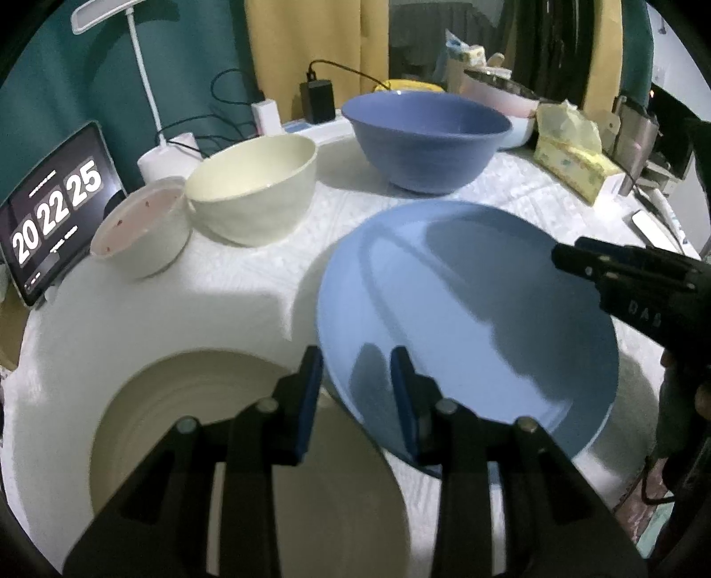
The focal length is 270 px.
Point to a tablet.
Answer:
(53, 209)

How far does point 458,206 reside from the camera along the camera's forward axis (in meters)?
0.192

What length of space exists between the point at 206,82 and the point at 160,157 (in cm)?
13.9

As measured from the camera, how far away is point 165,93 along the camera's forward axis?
24.2cm

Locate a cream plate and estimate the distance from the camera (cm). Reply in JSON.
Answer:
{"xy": [159, 400], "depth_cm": 13.2}

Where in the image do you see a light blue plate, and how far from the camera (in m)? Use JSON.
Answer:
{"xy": [467, 311], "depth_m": 0.158}

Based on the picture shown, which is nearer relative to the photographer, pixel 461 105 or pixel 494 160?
pixel 461 105

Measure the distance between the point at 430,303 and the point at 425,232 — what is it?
0.192 ft

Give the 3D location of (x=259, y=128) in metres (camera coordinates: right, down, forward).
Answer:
(-0.128, -0.218, 0.315)

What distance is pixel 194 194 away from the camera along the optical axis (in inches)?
7.57

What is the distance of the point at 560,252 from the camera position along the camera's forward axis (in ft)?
0.477

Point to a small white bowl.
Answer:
(142,227)

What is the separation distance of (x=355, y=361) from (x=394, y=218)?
0.109m

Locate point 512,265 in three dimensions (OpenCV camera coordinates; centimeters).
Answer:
(11.4, -1.6, 17.1)

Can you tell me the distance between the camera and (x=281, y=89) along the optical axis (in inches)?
12.88

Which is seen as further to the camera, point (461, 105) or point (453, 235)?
point (461, 105)

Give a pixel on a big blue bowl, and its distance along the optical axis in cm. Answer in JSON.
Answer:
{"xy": [427, 138], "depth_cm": 17.3}

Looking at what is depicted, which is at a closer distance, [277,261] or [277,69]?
[277,261]

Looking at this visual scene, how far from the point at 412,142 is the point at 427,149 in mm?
13

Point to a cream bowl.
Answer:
(253,187)

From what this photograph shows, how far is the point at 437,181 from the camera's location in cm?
22.1

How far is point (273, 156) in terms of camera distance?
0.801ft

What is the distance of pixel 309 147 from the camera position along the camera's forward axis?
0.714 ft
